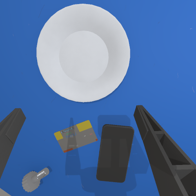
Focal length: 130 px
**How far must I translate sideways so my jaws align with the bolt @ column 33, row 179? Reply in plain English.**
In the left-right direction, the bolt @ column 33, row 179 is displaced from the claw by 11.9 cm left.

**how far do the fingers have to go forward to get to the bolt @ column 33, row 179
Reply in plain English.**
The axial distance from the jaws to the bolt @ column 33, row 179 is 2.1 cm.

